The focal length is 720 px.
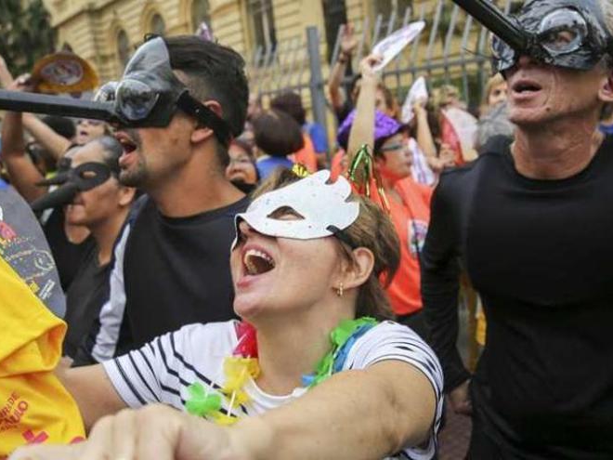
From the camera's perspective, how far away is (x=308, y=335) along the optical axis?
1.79m

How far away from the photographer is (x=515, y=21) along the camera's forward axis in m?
2.04

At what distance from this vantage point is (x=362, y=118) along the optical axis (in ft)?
12.2

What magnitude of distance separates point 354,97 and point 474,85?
640 cm

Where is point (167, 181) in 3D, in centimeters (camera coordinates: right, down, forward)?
(-47, -16, 243)

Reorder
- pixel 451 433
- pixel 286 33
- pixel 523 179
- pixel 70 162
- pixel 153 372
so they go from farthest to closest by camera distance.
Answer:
pixel 286 33 > pixel 451 433 > pixel 70 162 > pixel 523 179 > pixel 153 372

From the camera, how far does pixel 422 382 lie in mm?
1397

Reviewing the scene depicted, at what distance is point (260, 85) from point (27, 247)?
352 inches

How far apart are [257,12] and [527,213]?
2042cm

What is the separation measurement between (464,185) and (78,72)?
2639 millimetres

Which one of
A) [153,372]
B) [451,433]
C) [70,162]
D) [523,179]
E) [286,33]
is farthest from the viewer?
[286,33]

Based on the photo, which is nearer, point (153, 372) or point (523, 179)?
point (153, 372)

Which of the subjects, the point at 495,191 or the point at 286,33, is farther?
the point at 286,33

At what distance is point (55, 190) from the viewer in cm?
345

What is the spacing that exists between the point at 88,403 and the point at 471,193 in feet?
4.31

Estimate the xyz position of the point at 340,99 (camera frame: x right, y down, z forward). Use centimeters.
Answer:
(30, -118, 654)

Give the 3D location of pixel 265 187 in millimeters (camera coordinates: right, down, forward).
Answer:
(-117, -120, 2024)

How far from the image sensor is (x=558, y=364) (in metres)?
2.16

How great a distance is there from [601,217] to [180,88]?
1.37 metres

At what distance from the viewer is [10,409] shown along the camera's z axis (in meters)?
1.40

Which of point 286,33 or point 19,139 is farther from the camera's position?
point 286,33

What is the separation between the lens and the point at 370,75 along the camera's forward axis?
400 centimetres

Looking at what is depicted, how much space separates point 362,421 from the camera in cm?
112
